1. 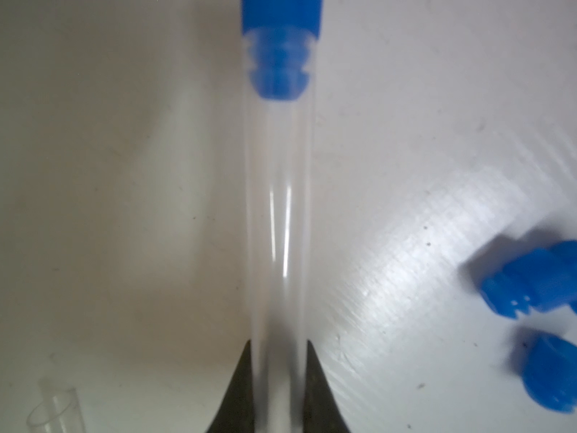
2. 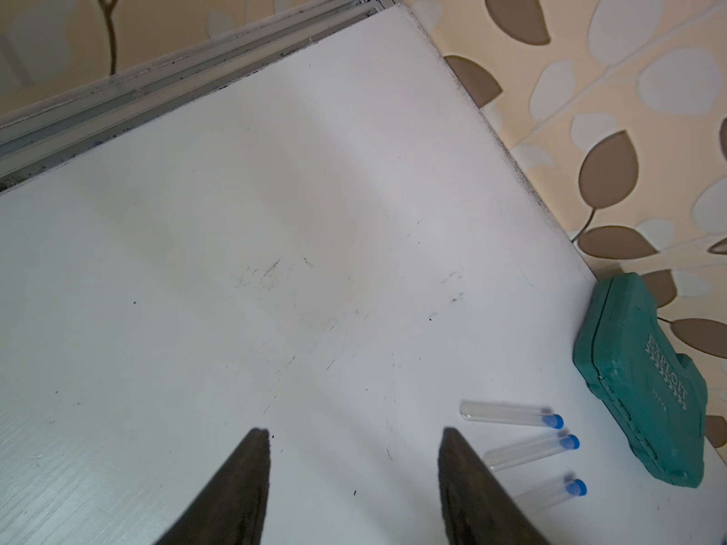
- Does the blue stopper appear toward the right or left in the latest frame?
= right
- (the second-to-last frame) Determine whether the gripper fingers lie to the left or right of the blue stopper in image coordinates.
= left
